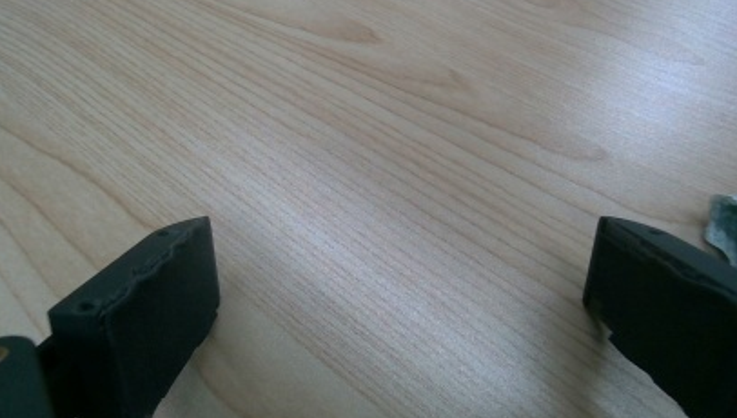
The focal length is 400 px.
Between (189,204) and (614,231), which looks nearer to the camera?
(614,231)

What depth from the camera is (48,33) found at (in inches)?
5.48

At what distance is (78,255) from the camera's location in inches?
3.99

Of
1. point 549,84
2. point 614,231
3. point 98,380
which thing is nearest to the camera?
point 98,380

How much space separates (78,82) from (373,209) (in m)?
0.11

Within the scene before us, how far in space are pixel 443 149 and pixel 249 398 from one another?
0.270 ft

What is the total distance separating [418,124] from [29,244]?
11.2cm

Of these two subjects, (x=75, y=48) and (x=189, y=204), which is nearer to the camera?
(x=189, y=204)

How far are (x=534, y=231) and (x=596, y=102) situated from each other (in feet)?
0.17

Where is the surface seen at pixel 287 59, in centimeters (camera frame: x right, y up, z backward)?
(-2.7, 5.1, -13.3)

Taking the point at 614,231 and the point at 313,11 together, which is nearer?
the point at 614,231

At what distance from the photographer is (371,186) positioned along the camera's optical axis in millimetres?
111

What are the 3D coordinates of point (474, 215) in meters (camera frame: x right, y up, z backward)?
(0.029, -0.002, -0.107)

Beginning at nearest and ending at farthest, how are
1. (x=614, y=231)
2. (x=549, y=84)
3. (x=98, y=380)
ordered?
(x=98, y=380) < (x=614, y=231) < (x=549, y=84)

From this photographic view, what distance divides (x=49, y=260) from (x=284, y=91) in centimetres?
7.9

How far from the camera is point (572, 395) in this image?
0.09 m

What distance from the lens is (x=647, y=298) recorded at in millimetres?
70

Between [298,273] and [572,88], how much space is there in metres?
0.10

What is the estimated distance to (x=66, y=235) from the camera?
0.10 meters

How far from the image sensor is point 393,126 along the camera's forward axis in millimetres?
120

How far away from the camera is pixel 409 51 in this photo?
13.4 centimetres

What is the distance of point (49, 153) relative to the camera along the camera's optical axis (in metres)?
0.12

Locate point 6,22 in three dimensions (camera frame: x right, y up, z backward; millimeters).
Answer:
(-131, 68, -142)
